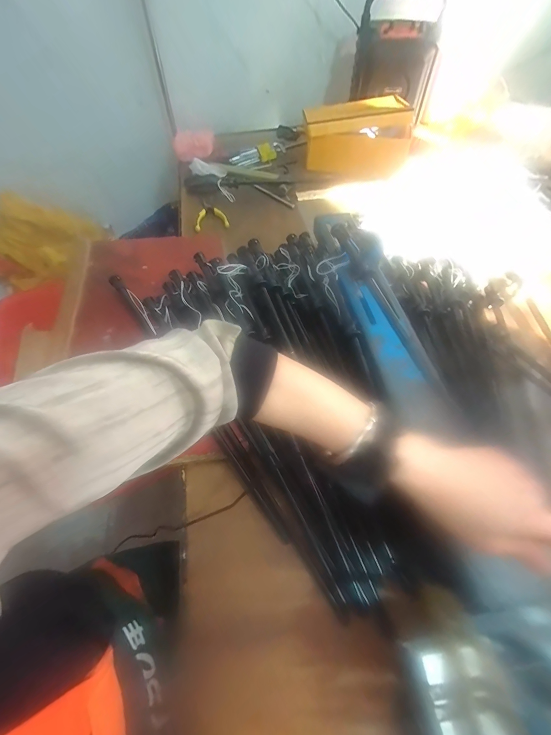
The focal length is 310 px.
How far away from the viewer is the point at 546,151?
83.7cm

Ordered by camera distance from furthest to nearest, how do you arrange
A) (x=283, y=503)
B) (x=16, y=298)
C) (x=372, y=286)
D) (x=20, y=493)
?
(x=16, y=298) → (x=372, y=286) → (x=283, y=503) → (x=20, y=493)

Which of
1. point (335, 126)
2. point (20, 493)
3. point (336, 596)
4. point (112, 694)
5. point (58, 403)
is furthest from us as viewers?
point (335, 126)

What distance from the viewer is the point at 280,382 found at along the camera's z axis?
0.253m

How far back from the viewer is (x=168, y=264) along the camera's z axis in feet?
2.317

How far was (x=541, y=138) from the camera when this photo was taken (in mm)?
835

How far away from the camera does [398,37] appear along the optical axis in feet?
2.977

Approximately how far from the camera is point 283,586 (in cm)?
38.0

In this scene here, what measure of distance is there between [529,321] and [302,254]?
1.517ft

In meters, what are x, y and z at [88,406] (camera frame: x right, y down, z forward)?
(-0.106, 0.022, 0.179)

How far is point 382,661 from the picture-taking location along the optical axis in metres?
0.328

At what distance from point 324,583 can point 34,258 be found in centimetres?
131.8

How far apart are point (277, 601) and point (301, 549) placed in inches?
2.42

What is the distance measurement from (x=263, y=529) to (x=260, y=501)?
3.4 centimetres

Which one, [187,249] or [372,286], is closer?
[372,286]

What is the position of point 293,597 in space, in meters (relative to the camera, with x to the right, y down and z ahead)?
(0.021, 0.272, 0.372)

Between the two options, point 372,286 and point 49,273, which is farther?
point 49,273

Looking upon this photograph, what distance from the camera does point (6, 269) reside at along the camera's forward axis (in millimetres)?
1101

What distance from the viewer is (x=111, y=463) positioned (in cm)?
18.3

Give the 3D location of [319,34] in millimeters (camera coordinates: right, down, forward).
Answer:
(129, -975, 922)

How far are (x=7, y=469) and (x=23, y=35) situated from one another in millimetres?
773

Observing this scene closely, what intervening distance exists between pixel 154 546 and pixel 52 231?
105.8cm

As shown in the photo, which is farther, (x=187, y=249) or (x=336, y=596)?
(x=187, y=249)
